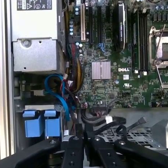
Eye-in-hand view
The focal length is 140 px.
The camera sees point (91,80) at a depth of 346 mm.
The camera is separated from point (34,33) by 196 mm.
From the lens, point (154,110) is about 368 mm away.
The camera depth at point (99,118) is 360 mm.
In camera coordinates, point (89,115) has a depth of 350 mm.
The camera is separated from point (91,82) by 346 mm.
Point (71,75) appears at a camera distance of 332 mm.
